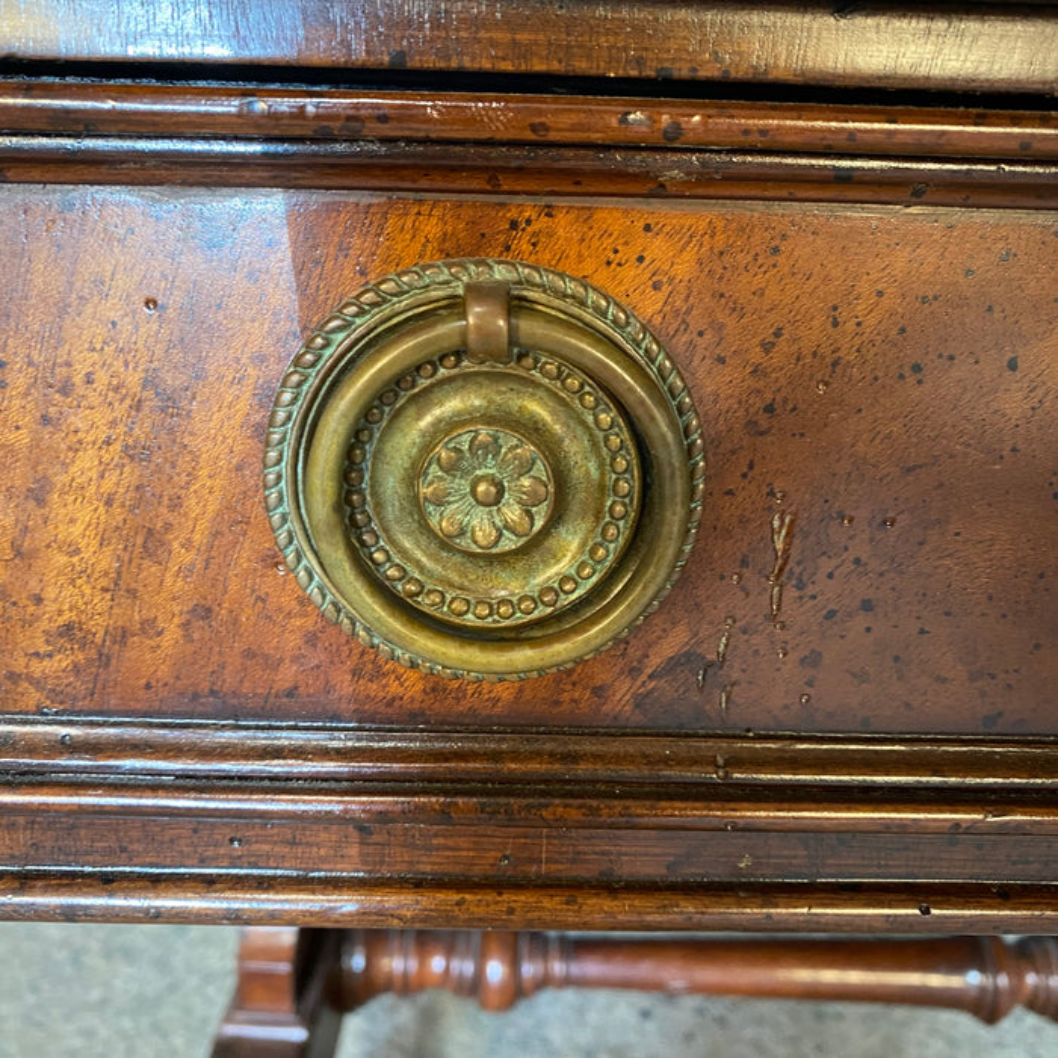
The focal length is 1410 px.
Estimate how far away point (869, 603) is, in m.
0.190
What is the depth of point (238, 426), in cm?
18.3
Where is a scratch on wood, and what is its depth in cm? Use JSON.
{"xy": [780, 556], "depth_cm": 18.8}
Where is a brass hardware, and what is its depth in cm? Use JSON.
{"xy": [482, 469], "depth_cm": 17.7}
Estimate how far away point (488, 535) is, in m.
0.178
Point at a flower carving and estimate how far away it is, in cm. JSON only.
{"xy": [485, 490], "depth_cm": 17.5}
